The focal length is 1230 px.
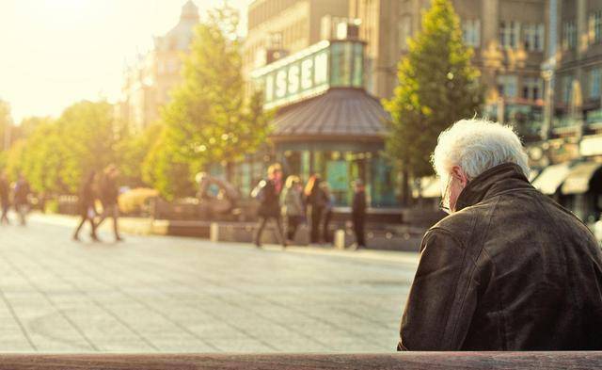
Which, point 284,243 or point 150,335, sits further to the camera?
point 284,243

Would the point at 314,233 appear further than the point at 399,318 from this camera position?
Yes

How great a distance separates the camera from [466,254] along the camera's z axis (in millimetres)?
3463

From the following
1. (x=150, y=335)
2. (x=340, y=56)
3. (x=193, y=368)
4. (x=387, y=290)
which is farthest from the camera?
(x=340, y=56)

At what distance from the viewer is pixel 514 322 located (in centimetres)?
343

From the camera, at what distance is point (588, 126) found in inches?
2093

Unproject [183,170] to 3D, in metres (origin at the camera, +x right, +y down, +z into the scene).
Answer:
(-5.16, -0.62, 54.06)

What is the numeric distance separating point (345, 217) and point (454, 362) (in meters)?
39.3

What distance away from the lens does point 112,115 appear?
70750 millimetres

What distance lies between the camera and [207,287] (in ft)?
48.9

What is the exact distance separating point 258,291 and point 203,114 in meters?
27.9

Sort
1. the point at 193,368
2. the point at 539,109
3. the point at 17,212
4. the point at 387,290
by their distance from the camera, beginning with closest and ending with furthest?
1. the point at 193,368
2. the point at 387,290
3. the point at 17,212
4. the point at 539,109

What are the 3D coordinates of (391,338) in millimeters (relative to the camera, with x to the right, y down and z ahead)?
(759, 1282, 10266)

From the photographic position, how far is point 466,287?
3.44 metres

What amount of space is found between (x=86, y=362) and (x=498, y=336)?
1263mm

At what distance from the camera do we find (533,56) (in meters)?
77.8

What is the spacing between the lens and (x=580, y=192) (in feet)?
167

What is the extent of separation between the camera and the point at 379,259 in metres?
22.9

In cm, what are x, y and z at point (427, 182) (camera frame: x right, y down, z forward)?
(561, -13, 5441)

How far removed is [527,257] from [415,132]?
33032 millimetres

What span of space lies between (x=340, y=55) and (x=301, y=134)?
6311 millimetres

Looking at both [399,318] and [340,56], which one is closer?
[399,318]

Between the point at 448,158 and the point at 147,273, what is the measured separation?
535 inches
